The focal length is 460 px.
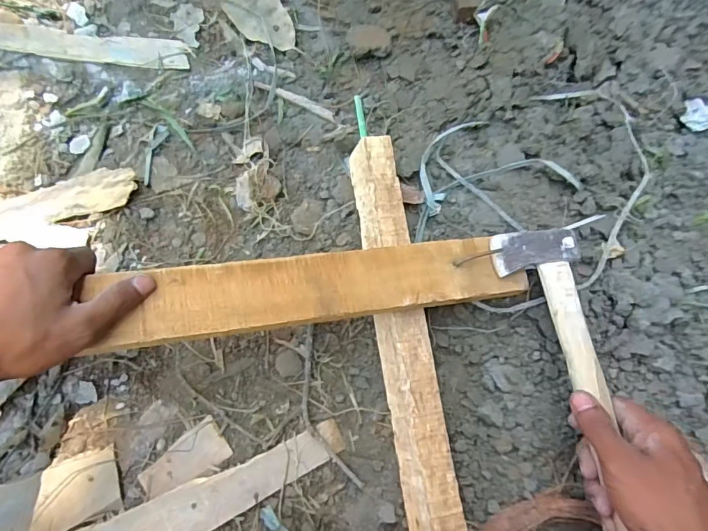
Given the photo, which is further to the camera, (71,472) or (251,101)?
(251,101)

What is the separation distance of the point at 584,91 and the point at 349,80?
0.906 ft

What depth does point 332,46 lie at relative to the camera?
0.57 m

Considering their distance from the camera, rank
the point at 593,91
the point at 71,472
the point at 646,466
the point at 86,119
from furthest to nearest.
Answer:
1. the point at 593,91
2. the point at 86,119
3. the point at 71,472
4. the point at 646,466

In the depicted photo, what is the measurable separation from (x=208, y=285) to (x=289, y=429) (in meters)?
0.18

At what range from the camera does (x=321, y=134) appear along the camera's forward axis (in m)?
0.54

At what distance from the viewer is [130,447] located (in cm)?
42.3

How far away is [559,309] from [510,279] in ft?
0.17

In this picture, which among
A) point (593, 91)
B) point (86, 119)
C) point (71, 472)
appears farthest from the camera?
point (593, 91)

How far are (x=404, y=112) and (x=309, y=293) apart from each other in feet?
0.91

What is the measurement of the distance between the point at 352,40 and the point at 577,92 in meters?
0.27

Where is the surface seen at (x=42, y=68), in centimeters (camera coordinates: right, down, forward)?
(-36.1, -22.8, 50.5)

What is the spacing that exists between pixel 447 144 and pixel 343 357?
0.898ft

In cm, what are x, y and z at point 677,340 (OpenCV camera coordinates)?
(32.6, 7.6, 49.2)

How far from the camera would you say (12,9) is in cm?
50.9

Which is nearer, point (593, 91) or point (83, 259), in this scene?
point (83, 259)

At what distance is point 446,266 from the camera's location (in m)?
0.43

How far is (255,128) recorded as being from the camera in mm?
527

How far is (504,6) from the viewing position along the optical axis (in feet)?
1.92

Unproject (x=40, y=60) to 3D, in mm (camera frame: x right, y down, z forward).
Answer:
(-364, -238, 507)

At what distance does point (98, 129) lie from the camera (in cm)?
49.7

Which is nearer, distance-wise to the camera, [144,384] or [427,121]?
[144,384]

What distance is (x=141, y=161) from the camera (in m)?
0.50
